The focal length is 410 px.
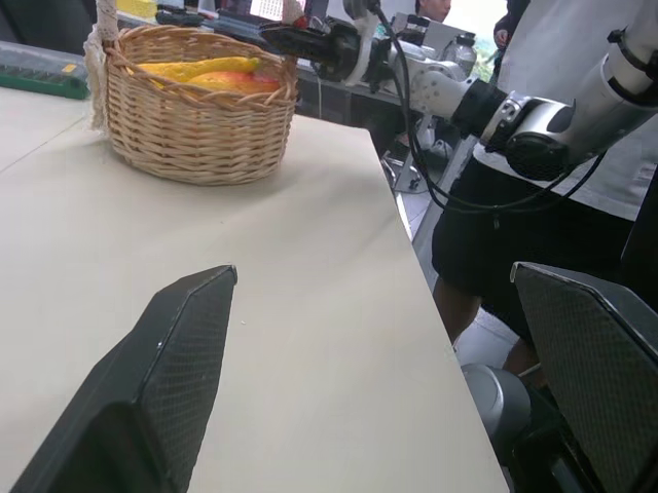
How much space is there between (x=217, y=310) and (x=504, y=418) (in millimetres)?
353

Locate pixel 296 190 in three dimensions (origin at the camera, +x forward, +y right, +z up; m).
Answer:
(0.419, -0.033, 0.059)

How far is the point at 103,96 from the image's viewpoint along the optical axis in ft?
1.183

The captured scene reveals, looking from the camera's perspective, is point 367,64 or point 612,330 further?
point 367,64

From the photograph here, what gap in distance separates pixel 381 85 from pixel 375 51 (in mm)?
39

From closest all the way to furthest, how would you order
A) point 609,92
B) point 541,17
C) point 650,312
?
point 650,312 → point 609,92 → point 541,17

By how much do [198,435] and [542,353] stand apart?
0.244 feet

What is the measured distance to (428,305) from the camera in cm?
32.8

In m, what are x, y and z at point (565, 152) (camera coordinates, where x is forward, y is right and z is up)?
(0.390, 0.230, 0.093)

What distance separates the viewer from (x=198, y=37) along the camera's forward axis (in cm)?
47.8

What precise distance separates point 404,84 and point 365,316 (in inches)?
10.62

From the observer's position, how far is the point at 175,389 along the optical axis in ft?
0.214

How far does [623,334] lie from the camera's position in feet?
0.211

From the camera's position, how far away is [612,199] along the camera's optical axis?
0.474 m

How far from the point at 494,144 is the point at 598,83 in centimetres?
11.0

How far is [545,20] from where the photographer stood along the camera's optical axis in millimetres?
514

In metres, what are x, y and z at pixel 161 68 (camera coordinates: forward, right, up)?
(0.396, -0.164, 0.177)

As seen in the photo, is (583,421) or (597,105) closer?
(583,421)

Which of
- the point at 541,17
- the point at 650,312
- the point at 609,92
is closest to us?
the point at 650,312

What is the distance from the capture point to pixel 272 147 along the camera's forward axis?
1.337 ft

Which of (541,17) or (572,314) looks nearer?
(572,314)

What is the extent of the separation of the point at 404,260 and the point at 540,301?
28.2 cm

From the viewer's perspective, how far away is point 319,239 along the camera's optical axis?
358 mm
